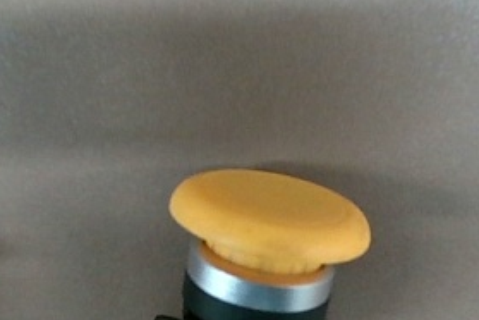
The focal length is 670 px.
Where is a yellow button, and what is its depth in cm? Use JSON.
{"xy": [277, 222], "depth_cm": 13.0}
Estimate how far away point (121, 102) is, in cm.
14.8
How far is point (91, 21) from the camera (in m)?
0.143
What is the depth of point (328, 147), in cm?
14.7
